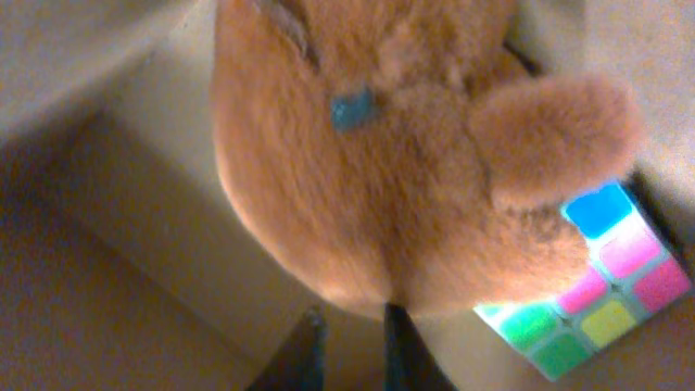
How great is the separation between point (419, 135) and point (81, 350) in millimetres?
135

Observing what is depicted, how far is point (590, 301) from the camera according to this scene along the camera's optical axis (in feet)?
0.360

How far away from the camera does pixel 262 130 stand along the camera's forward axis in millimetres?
79

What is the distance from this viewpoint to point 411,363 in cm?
6.3

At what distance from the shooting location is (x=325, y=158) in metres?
0.078

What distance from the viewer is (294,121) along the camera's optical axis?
0.250 ft

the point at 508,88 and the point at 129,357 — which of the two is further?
the point at 129,357

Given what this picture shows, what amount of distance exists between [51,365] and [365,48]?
134 mm

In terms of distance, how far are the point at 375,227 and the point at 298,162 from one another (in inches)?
0.91

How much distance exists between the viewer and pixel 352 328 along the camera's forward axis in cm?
17.7

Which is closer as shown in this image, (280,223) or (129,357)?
(280,223)

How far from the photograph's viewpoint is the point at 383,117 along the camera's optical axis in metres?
0.073

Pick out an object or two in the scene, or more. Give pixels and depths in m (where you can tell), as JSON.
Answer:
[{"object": "pastel puzzle cube", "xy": [592, 276]}, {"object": "brown plush toy", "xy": [381, 163], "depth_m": 0.076}]

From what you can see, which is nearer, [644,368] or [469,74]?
[469,74]

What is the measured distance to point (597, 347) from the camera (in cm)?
11.5

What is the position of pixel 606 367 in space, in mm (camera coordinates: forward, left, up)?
(112, -84, -56)

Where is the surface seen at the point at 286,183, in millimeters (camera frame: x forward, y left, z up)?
(82, 14, 3)

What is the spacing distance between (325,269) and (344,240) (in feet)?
0.035
